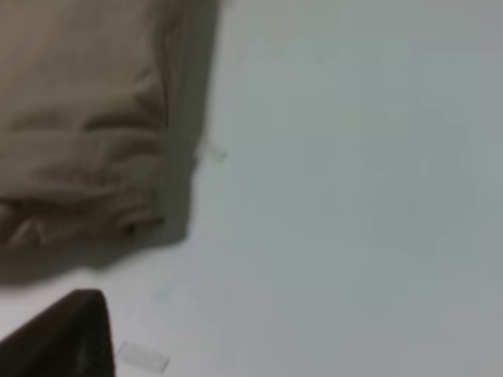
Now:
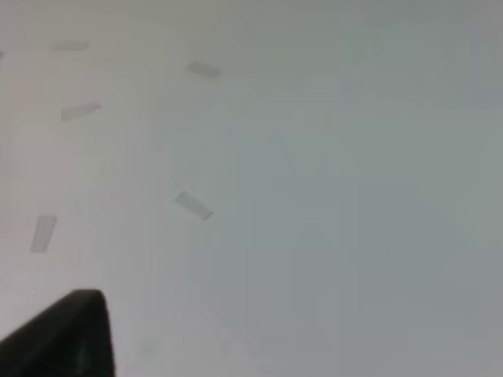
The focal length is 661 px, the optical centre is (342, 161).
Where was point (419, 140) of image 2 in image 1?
[445, 81]
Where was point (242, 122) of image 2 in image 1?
[258, 58]
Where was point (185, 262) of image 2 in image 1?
[200, 205]
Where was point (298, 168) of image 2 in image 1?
[317, 109]
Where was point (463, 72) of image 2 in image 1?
[494, 8]
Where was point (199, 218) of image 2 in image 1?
[214, 159]
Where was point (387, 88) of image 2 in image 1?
[412, 24]
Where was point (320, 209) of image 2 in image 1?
[339, 154]
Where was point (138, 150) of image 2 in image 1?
hidden
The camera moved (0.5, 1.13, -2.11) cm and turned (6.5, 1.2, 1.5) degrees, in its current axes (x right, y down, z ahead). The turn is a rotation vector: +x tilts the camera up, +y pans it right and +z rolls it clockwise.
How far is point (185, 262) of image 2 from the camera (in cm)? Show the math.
In image 1: (200, 205)
Lens distortion: small
Corrected for the turn = (200, 205) rotated by (-6.5, -1.2, -1.5) degrees = (185, 286)
Disparity in y = 286 − 262 = 24 px
Pixels from centre = 286 − 161 = 125 px
Depth = (focal length × move down − pixels from centre × move ahead) / disparity = (661 × 1.13 − 125 × (-2.11)) / 24 = (746.93 − (-263.75)) / 24 = 1010.68 / 24 = 42.1 cm
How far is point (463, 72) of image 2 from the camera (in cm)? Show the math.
In image 1: (494, 8)
Lens distortion: small
Corrected for the turn = (494, 8) rotated by (-6.5, -1.2, -1.5) degrees = (474, 82)
Disparity in x = 474 − 463 = 11 px
Pixels from centre = 474 − 342 = 132 px
Depth = (focal length × move right − pixels from centre × move ahead) / disparity = (661 × 0.5 − 132 × (-2.11)) / 11 = (330.5 − (-278.52)) / 11 = 609.02 / 11 = 55.4 cm
